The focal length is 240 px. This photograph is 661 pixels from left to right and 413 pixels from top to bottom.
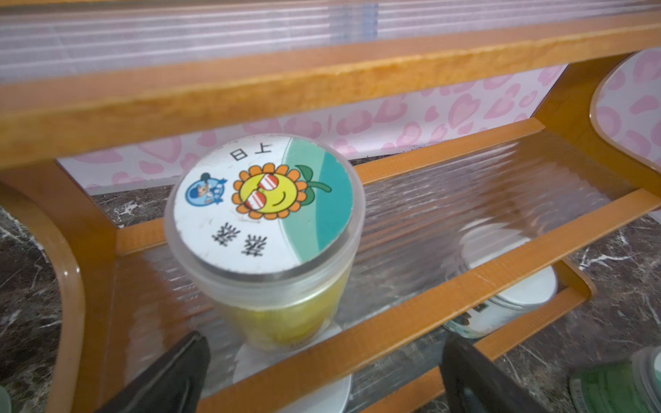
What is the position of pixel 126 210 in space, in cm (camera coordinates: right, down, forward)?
(-32.9, 0.6, 38.2)

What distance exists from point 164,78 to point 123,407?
0.074m

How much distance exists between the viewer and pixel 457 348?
0.086 m

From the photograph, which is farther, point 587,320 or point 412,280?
point 587,320

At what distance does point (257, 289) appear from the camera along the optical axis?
0.083 meters

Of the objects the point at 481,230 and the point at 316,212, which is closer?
the point at 316,212

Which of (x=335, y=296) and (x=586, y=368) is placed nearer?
(x=335, y=296)

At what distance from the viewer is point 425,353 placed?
0.287 meters

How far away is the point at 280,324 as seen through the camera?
0.335 ft

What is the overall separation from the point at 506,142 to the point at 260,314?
0.319m

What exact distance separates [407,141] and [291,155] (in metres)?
0.479

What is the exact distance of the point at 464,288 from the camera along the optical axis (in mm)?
172

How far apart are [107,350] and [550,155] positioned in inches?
16.60

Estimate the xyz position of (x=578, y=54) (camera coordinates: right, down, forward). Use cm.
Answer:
(8.8, -5.1, 8.9)

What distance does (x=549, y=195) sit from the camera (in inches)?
9.45

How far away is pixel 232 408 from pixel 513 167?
1.016ft

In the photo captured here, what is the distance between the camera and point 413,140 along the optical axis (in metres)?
0.545

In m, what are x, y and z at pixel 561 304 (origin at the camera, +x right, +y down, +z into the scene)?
(0.292, 0.115, 0.317)

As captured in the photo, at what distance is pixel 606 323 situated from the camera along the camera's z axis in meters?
0.331

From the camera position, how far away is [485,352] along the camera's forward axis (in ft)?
0.899

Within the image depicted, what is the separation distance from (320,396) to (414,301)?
0.281ft

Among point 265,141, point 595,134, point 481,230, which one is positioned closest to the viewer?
point 265,141

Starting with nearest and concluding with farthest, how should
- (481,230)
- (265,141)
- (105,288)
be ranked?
(265,141) < (105,288) < (481,230)
